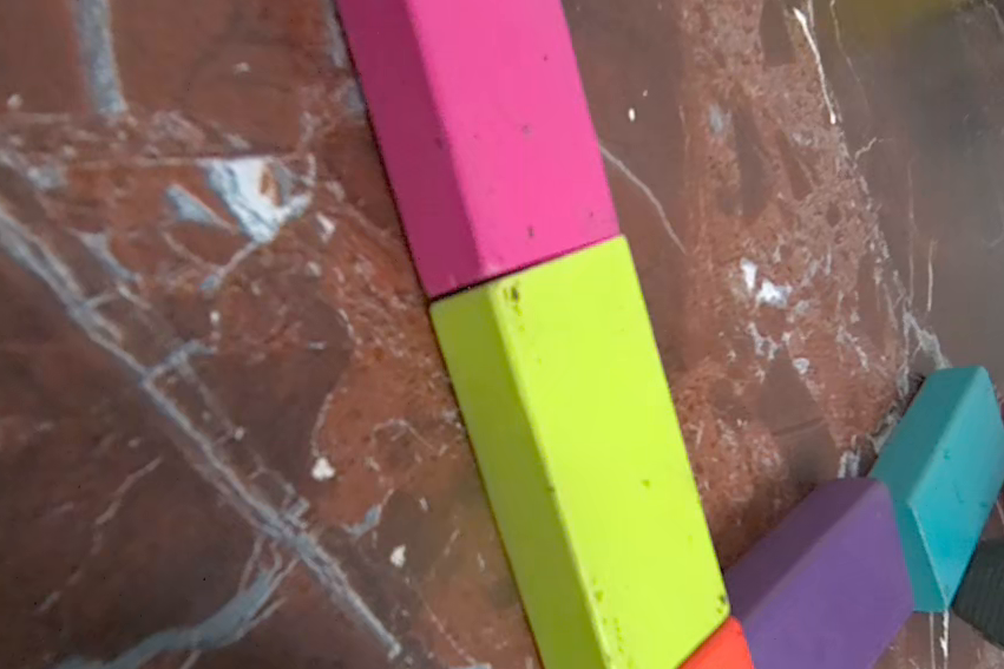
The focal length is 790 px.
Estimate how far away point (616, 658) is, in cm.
11.1
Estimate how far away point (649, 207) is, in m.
0.147
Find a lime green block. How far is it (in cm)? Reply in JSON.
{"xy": [548, 338], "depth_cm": 10.7}
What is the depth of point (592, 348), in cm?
11.2
